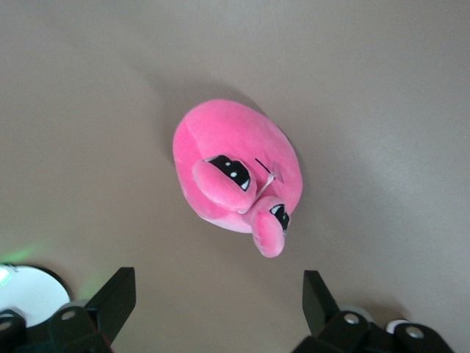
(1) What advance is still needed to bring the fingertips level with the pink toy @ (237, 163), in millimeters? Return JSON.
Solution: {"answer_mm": 117}
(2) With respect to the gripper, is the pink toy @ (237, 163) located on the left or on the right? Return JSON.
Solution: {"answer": "right"}
